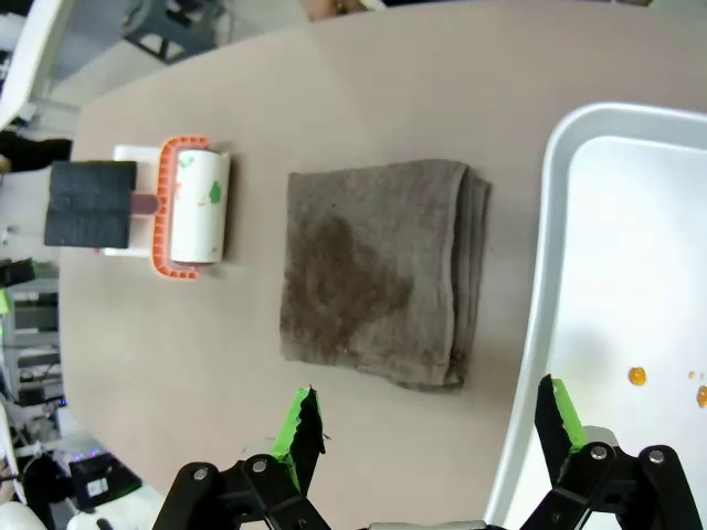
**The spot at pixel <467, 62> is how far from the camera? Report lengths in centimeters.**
26.3 centimeters

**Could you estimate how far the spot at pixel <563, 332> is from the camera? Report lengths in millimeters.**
236 millimeters

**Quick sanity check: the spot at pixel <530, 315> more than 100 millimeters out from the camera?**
Yes

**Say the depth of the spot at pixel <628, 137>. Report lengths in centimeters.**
21.0 centimeters

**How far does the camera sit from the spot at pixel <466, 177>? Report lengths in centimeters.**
25.2 centimeters

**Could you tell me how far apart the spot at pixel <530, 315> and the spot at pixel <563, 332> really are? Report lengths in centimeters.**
3.5 centimeters

